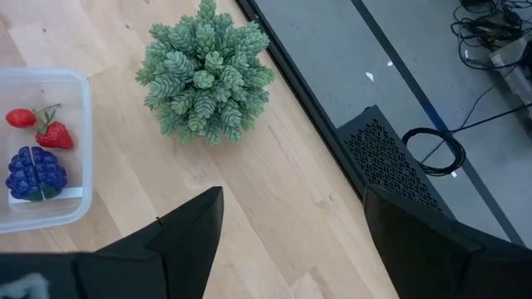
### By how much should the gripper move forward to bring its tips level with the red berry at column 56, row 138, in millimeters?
I'd say 199 millimeters.

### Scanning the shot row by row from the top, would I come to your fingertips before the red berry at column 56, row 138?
No.

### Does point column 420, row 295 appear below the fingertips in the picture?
Yes.

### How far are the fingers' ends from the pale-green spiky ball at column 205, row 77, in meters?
The gap is 0.181 meters.

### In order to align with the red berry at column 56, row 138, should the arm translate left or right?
Pretty sure it's left.

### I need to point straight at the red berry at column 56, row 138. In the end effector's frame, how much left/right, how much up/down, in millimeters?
The gripper should go 257 millimeters to the left and 39 millimeters down.

